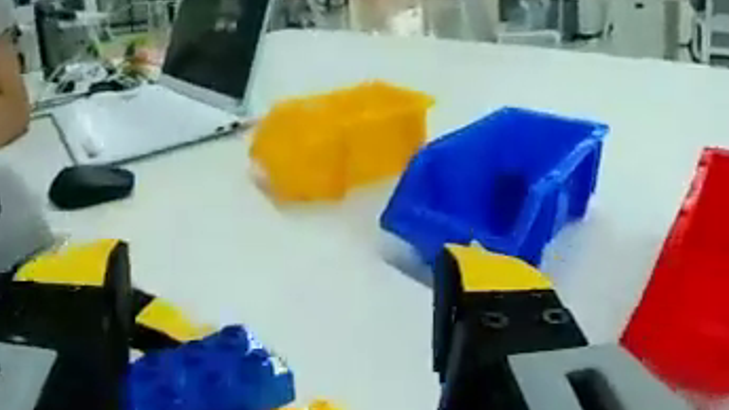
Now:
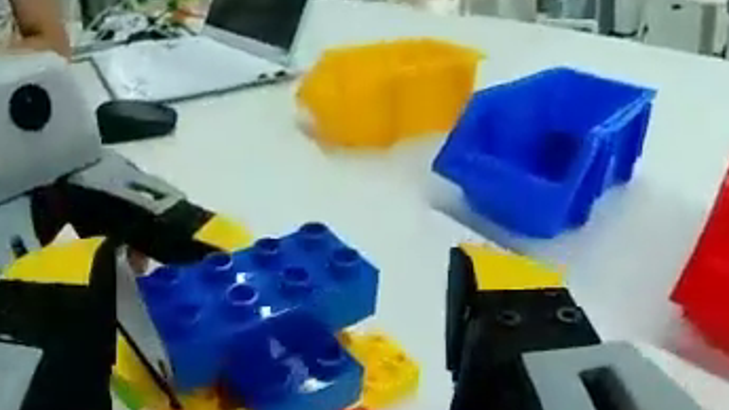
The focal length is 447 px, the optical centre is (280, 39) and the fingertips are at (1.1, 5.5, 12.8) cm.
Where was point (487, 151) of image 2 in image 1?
[434, 205]
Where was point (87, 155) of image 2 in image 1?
[38, 241]
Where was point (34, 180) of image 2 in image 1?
out of view
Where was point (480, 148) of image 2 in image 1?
[428, 203]
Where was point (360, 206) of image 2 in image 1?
[311, 264]
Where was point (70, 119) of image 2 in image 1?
[19, 212]
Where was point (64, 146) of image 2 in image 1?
[15, 236]
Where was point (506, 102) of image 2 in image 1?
[454, 152]
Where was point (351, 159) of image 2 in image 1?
[305, 213]
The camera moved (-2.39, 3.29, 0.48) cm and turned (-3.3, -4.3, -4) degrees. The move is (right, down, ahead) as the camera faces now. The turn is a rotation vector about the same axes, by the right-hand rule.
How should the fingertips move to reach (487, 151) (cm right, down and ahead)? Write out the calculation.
Same point in image 1: (434, 205)
Lens distortion: too large to triangulate
Depth ≈ 31.5 cm
Right of the camera ≈ 16.2 cm
Down from the camera ≈ 8.7 cm
Offset = (right, down, depth) − fingertips = (16.2, 8.7, 31.5) − (1.1, 5.5, 12.8) = (15.1, 3.2, 18.7) cm
Between the fingers? no
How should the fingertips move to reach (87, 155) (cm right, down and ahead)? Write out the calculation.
Same point in image 1: (38, 241)
Lens distortion: too large to triangulate
Depth ≈ 20.1 cm
Right of the camera ≈ -9.5 cm
Down from the camera ≈ 5.7 cm
Offset = (right, down, depth) − fingertips = (-9.5, 5.7, 20.1) − (1.1, 5.5, 12.8) = (-10.6, 0.2, 7.3) cm
Between the fingers? no
